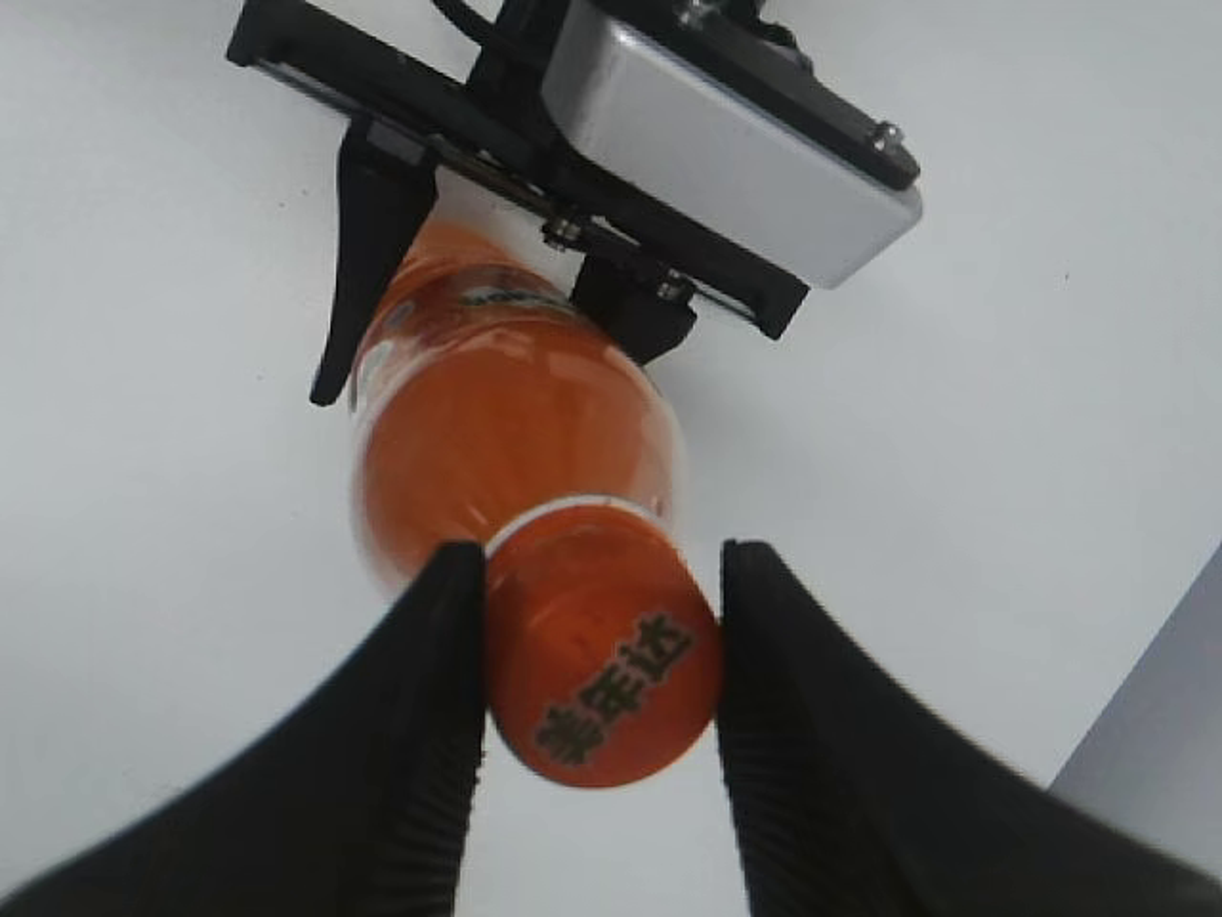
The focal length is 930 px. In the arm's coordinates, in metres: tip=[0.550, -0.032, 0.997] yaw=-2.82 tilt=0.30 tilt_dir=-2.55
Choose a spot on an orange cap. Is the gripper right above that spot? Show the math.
Orange cap: pixel (602, 669)
Spot straight below the gripper: (606, 619)
Offset right in the image ~ -0.004 m
Offset up in the image ~ 0.000 m
Image right, in the arm's axes = (cos(yaw), sin(yaw)) = (cos(-2.82), sin(-2.82)) = (-0.949, -0.316)
Image up, in the arm's axes = (-sin(yaw), cos(yaw)) = (0.316, -0.949)
Move = offset right * image right + offset up * image up = -0.004 * (-0.949, -0.316) + 0.000 * (0.316, -0.949) = (0.004, 0.001) m
Target = tip + move = (0.550, -0.032) + (0.004, 0.001) = (0.554, -0.031) m
Distance to move = sqrt(0.004**2 + 0.001**2) = 0.004 m
Lined up (within 0.02 m)? 0.004 < 0.02, so yes
